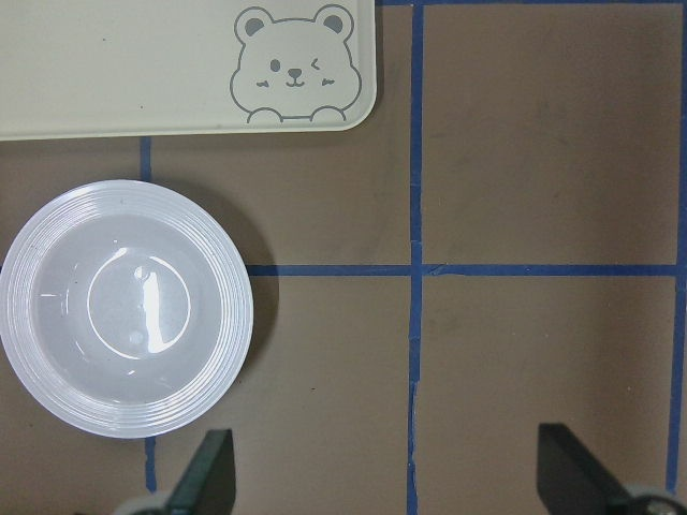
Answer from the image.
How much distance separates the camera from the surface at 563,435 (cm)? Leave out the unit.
13.7
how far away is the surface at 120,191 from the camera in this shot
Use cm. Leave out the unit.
41.6
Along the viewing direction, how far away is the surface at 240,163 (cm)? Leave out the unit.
44.4
